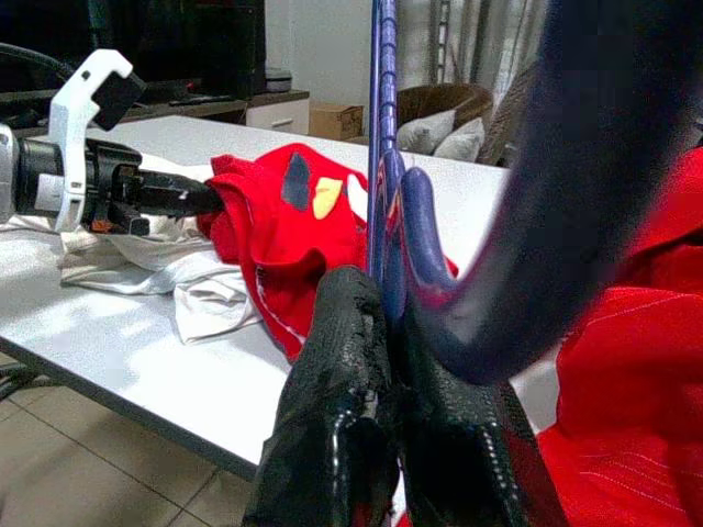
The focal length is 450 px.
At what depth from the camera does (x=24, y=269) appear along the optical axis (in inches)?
15.54

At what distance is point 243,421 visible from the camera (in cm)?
25.8

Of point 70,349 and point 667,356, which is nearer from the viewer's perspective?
point 667,356

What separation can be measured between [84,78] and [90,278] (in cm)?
15.8

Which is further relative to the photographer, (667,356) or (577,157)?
(667,356)

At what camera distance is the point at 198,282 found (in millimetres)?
348

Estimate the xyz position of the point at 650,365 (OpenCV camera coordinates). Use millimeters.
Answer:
(109, 38, 162)

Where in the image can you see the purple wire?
(383, 132)

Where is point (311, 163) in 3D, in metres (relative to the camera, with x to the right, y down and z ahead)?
(-0.038, -0.093, 0.421)

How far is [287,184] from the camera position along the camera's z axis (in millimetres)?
378

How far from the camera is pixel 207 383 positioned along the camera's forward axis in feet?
0.924

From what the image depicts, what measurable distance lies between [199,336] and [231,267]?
0.063 metres

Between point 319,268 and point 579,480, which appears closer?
point 579,480

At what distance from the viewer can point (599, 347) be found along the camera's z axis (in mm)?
177

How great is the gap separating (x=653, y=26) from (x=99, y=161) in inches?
12.68

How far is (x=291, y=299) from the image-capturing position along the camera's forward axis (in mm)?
304

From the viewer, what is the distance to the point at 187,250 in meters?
0.376

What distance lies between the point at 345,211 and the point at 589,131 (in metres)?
0.300
